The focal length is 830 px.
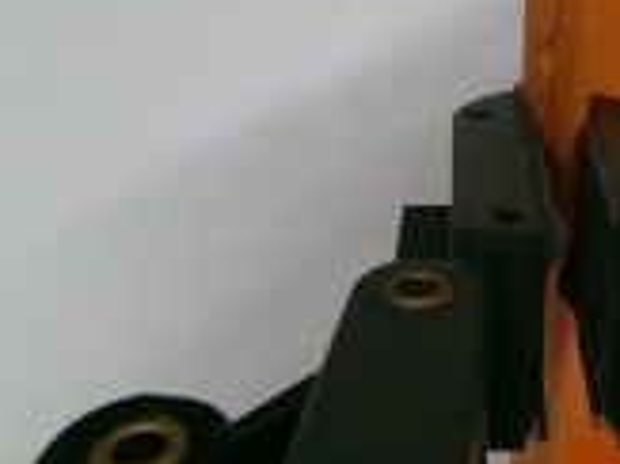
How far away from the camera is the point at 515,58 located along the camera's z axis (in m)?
0.231

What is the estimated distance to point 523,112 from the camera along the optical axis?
3.76 inches

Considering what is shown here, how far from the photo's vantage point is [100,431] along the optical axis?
0.217 ft

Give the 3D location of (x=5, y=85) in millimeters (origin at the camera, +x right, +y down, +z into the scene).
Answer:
(-80, -40, 244)

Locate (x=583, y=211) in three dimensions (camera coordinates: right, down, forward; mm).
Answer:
(30, -2, 87)

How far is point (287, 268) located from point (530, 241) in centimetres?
13.8

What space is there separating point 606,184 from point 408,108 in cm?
15.2

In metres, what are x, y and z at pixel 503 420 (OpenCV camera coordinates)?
(0.019, 0.018, 0.079)

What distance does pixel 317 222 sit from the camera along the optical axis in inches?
8.46

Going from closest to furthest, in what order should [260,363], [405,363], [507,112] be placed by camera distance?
[405,363]
[507,112]
[260,363]

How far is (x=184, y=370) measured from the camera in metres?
0.202

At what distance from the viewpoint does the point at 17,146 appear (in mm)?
234

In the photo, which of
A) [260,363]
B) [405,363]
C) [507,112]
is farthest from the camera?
[260,363]

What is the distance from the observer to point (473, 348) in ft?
0.208

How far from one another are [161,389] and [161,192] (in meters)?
0.052

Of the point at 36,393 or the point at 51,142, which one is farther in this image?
the point at 51,142

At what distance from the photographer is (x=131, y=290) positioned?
21.2 centimetres

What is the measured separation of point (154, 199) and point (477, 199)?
153 millimetres

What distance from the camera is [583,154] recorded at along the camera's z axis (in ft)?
0.284

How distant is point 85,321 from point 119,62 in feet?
0.249

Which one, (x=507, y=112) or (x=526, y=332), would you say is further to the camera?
(x=507, y=112)

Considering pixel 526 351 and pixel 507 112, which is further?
pixel 507 112
